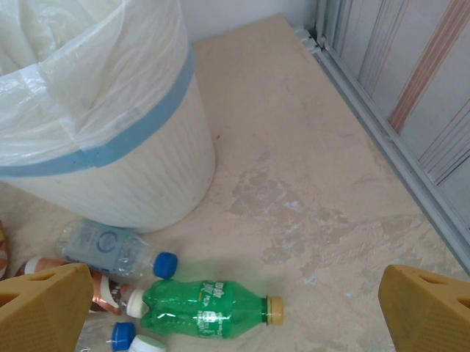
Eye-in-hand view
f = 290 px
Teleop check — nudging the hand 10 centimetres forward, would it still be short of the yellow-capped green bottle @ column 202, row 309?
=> Yes
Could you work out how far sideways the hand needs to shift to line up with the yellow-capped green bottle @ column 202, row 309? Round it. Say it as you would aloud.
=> Left four centimetres
